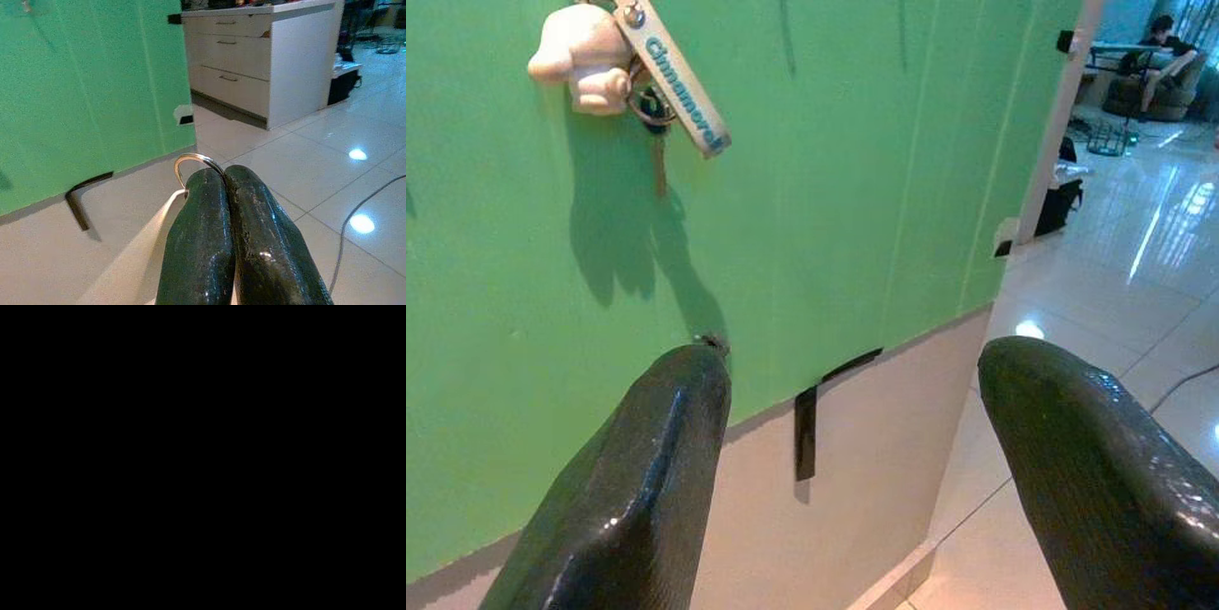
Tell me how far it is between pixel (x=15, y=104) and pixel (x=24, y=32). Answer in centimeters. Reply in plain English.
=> Around 10.0 cm, point to point.
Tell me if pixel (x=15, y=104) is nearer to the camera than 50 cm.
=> Yep.
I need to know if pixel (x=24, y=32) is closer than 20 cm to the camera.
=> Nope.
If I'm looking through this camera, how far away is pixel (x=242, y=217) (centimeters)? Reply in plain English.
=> Somewhere near 6.7 cm.
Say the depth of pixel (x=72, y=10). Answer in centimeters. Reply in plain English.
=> Estimated at 36.4 cm.
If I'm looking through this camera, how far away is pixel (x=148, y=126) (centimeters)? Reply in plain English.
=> Roughly 49.8 cm from the viewpoint.
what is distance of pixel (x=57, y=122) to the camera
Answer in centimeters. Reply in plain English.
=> Pixel (x=57, y=122) sits about 40.9 cm away.
